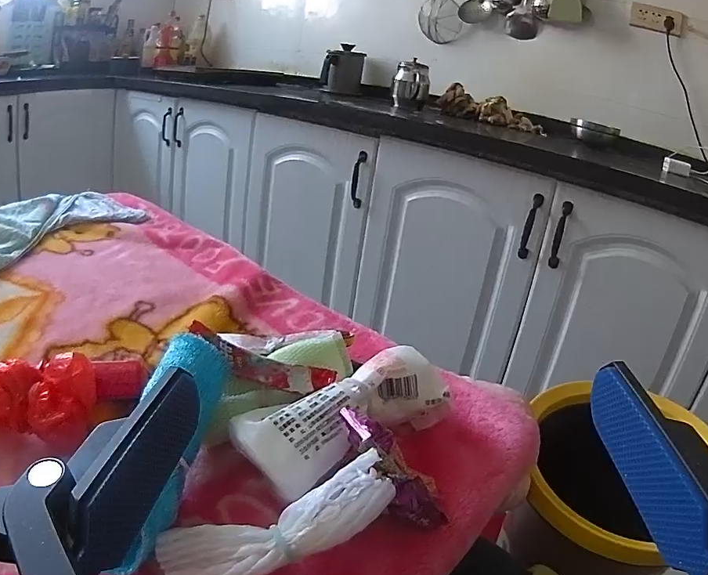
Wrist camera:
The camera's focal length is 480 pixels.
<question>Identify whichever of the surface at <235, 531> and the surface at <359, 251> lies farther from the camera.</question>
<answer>Farther: the surface at <359, 251></answer>
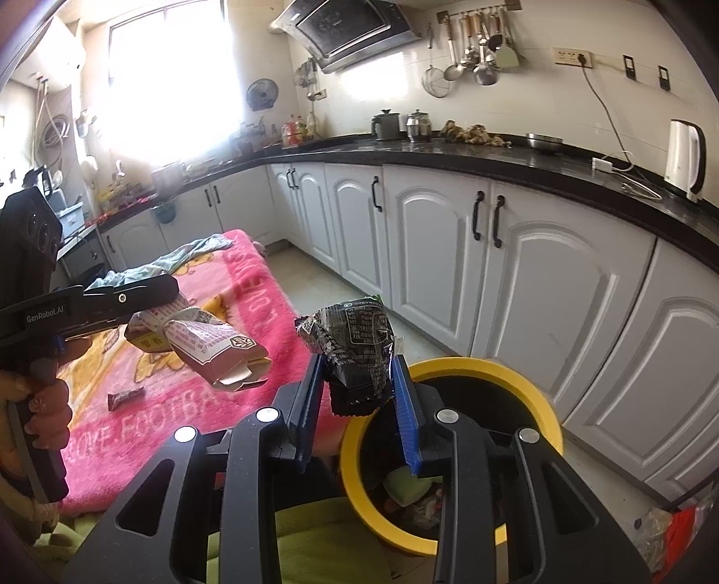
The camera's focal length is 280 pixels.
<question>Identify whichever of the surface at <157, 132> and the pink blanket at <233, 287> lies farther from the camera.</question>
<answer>Farther: the surface at <157, 132></answer>
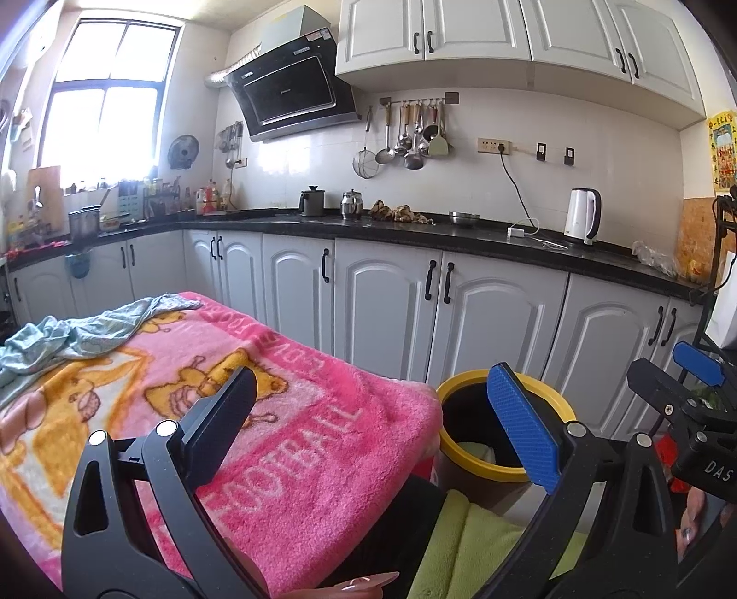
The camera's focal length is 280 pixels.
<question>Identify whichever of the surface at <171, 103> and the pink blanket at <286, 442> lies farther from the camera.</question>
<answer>Farther: the surface at <171, 103></answer>
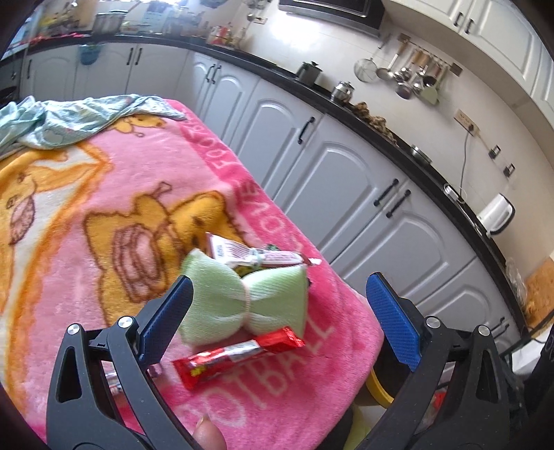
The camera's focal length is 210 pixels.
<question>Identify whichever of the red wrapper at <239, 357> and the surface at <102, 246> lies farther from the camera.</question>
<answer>Farther: the surface at <102, 246></answer>
